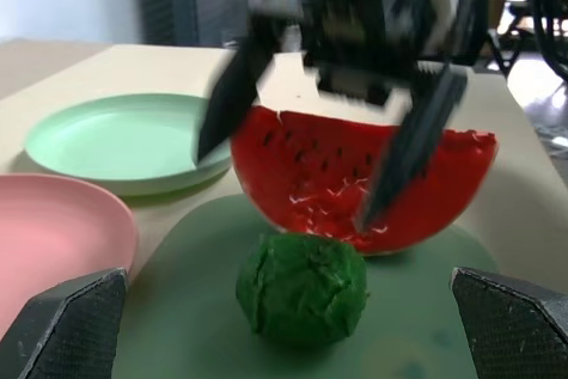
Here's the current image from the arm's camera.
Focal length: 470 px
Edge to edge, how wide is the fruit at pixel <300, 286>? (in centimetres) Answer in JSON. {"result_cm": 5.9}
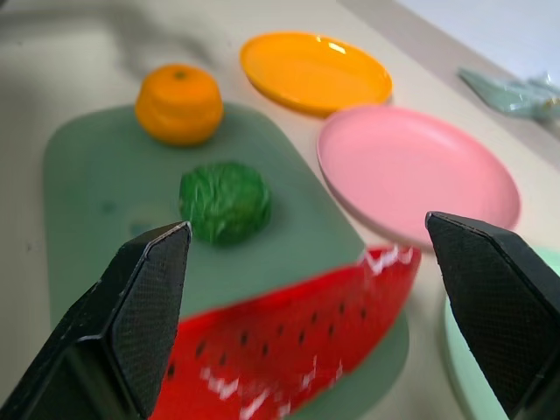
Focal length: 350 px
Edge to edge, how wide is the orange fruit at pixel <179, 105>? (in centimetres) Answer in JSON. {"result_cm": 6.8}
